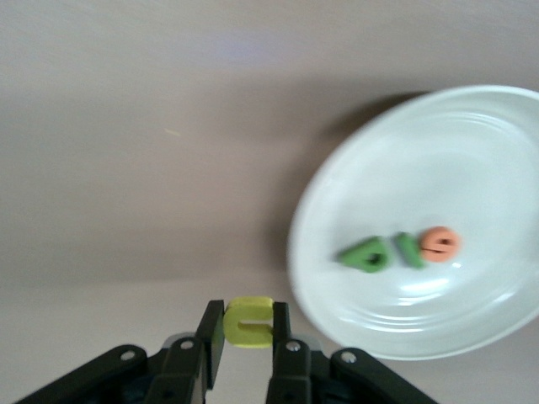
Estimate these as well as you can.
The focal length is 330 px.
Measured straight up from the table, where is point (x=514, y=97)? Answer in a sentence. Its height is 2.2 cm.
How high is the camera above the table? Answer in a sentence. The camera is at 19.6 cm.
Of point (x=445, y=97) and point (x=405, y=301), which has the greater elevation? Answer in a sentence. Point (x=445, y=97) is higher.
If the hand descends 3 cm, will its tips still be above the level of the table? yes
